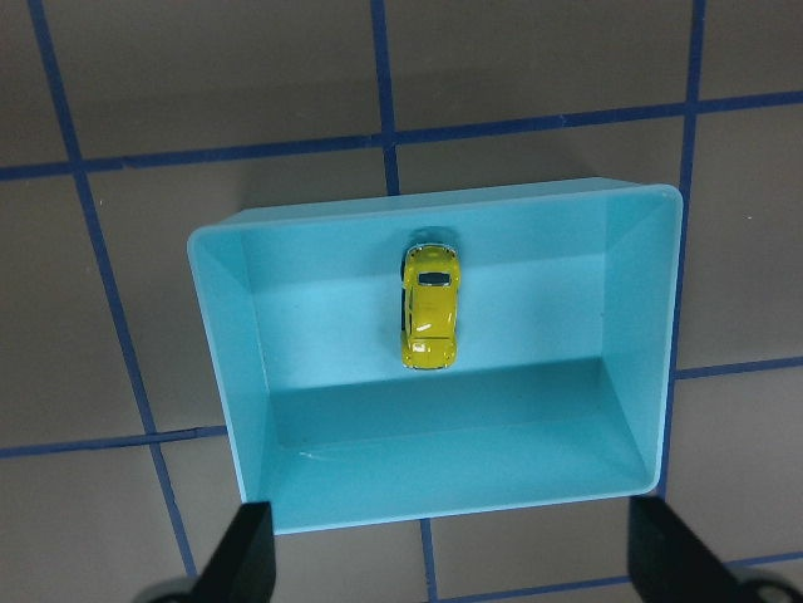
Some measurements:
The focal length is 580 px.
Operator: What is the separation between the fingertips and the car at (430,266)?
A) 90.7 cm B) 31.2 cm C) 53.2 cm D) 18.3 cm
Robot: B
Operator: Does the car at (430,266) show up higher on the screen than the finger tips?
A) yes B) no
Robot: A
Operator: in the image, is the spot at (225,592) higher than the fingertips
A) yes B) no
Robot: B
